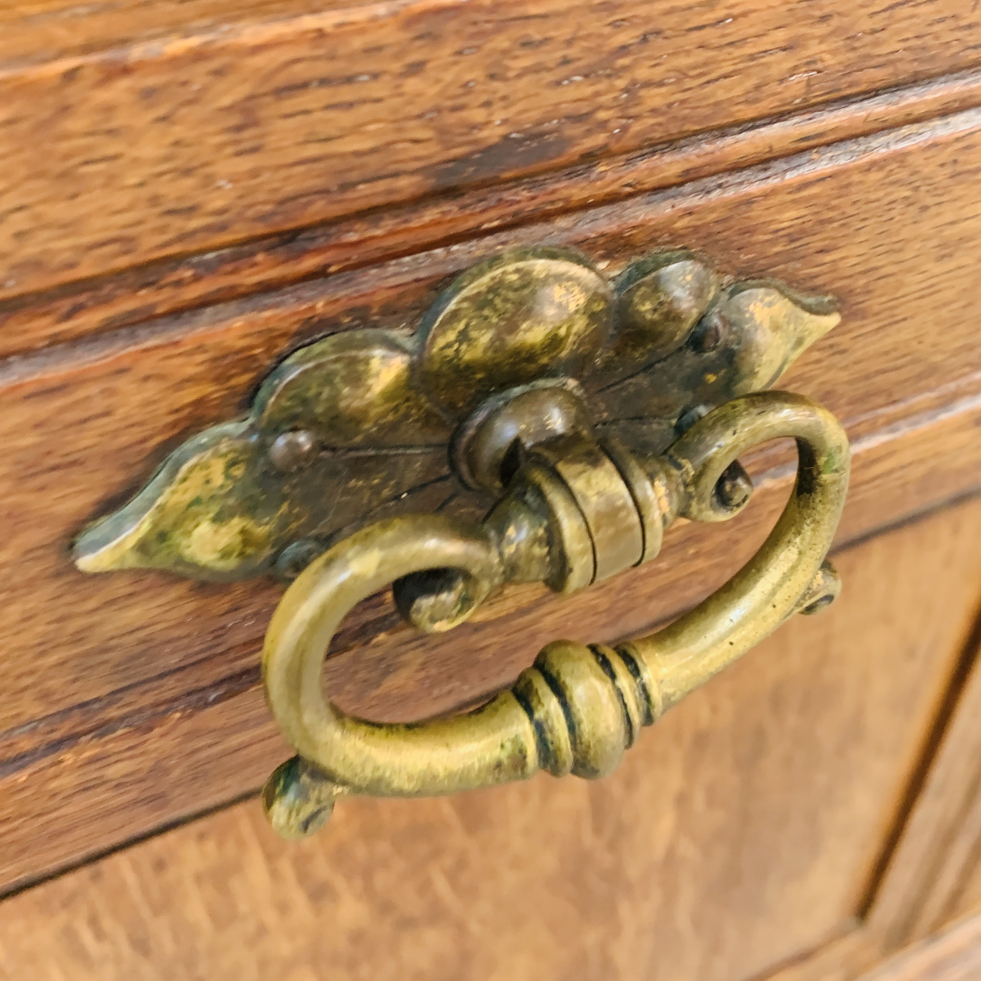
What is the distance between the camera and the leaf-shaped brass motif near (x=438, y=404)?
roughly 19.2 cm
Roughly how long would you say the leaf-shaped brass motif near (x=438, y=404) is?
roughly 9.5 cm
